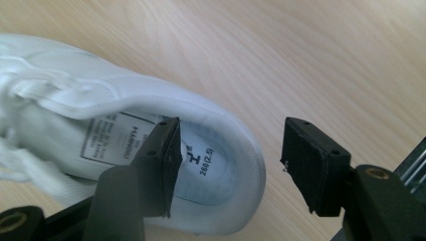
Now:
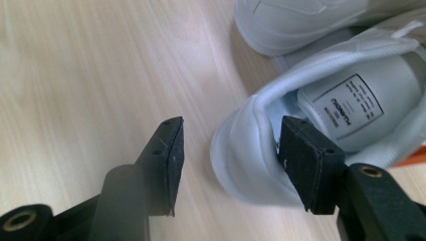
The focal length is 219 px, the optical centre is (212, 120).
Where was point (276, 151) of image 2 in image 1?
moved
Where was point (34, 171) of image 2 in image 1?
out of view
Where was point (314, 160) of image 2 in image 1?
on the gripper
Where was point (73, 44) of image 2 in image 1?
out of view
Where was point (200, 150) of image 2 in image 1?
out of view
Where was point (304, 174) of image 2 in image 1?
on the gripper
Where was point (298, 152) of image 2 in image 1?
on the gripper
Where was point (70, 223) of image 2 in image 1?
on the gripper
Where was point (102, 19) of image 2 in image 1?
out of view
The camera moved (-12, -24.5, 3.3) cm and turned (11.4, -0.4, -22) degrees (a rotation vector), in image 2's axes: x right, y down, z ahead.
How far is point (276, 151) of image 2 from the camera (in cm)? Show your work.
Match in image 1: it moved, so can't triangulate
Estimated depth ~ 11.4 cm
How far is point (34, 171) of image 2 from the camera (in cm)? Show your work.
Match in image 1: out of view, so can't triangulate
Estimated depth ~ 19.8 cm
